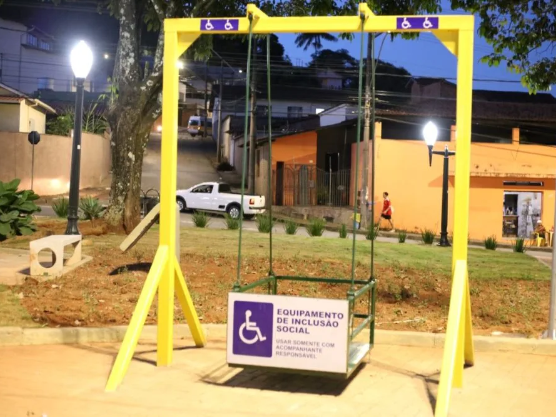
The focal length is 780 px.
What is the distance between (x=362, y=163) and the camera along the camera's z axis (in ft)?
113

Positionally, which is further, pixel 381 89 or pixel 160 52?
pixel 381 89

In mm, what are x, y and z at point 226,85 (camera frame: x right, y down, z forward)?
(-4333, -10234, 65476)

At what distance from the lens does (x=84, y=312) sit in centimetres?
869

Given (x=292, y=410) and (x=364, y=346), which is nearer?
(x=292, y=410)

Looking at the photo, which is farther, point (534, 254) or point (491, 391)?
point (534, 254)

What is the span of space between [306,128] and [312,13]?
37.2m

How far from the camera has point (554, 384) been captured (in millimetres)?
6598

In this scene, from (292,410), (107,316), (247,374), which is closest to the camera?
(292,410)

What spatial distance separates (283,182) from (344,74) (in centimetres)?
3500

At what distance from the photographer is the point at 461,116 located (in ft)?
20.3

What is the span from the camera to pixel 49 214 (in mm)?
28743

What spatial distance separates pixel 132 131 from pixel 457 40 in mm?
10304

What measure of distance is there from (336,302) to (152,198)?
2131 centimetres

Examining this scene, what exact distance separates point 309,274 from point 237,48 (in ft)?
206

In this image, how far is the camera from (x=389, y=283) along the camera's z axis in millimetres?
11136

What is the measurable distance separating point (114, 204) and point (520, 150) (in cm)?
2530

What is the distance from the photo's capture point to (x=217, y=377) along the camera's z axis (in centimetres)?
648

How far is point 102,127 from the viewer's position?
154 ft

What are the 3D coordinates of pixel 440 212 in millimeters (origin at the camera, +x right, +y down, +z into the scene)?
(7339, 198, 35315)

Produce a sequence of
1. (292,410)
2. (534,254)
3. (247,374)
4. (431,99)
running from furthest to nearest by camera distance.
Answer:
(431,99)
(534,254)
(247,374)
(292,410)

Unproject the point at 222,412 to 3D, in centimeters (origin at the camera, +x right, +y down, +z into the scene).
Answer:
(-39, 142, 546)

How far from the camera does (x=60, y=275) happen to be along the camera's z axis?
10.5m
